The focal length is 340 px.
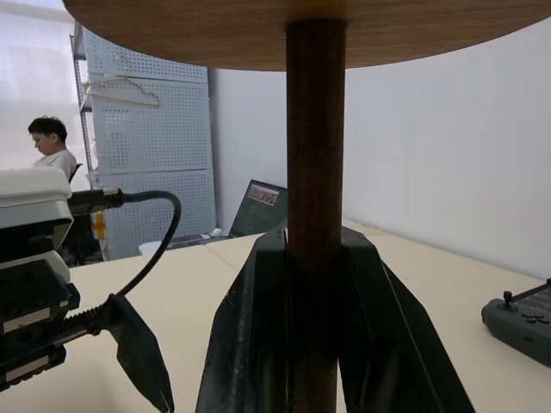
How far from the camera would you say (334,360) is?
0.254ft

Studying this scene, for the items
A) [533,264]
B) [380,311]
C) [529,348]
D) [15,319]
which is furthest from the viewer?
[533,264]

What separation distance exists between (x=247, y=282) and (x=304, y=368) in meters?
0.027

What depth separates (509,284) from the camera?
1.635 feet

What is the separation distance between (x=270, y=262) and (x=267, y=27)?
5.2cm

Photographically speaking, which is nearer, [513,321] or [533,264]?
[513,321]

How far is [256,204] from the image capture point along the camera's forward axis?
114.5 centimetres

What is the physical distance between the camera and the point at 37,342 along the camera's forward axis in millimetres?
178

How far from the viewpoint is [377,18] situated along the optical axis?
0.071 metres

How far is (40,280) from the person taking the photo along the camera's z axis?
0.159 m

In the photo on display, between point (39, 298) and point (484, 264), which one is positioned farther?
point (484, 264)

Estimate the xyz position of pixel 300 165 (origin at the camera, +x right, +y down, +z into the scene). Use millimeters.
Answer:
(6, -9, 73)

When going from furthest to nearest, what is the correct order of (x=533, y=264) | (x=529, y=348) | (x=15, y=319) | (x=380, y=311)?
(x=533, y=264), (x=529, y=348), (x=15, y=319), (x=380, y=311)

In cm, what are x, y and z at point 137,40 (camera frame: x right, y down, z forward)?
(-3.4, -4.2, 8.7)

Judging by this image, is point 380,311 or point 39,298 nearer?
point 380,311

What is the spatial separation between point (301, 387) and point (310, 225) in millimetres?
38

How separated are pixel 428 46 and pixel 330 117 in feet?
0.141

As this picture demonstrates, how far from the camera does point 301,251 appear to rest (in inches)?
2.93

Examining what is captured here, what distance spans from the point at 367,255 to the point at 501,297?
50.2 cm

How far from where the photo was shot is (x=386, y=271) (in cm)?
6.9

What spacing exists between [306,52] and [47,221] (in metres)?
0.139

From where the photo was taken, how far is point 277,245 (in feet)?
0.258

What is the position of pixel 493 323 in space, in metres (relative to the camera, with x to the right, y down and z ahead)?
(0.249, 0.132, 0.375)
